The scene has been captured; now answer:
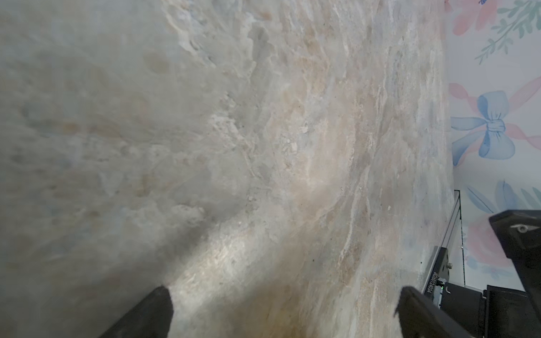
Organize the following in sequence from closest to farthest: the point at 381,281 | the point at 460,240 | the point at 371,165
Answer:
the point at 371,165 → the point at 381,281 → the point at 460,240

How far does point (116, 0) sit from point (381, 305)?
0.307m

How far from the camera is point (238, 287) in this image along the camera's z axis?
12.6 centimetres

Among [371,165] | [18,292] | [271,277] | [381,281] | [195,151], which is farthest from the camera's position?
[381,281]

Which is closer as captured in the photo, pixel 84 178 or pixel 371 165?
pixel 84 178

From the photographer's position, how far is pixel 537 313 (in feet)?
0.559

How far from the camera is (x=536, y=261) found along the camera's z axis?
0.158 m

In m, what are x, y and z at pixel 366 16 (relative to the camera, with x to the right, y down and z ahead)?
(0.090, -0.133, 0.213)

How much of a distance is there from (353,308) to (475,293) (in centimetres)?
28.2

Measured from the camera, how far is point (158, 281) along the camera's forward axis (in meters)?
0.100

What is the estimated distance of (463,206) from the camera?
57.3cm

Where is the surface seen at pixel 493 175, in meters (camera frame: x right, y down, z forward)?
(0.506, 0.014, 0.508)

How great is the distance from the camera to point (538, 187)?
46.1 cm

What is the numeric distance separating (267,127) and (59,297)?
0.339 ft

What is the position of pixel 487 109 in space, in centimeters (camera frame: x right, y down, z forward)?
(46.3, -11.9, 47.5)

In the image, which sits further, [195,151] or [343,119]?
[343,119]

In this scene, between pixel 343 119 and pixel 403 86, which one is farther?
pixel 403 86

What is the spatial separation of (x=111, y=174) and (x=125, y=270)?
3.3 centimetres

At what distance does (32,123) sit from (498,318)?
493mm

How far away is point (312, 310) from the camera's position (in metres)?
0.169

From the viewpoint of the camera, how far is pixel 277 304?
0.477ft

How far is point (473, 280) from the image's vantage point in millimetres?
624

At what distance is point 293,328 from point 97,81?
0.528 ft
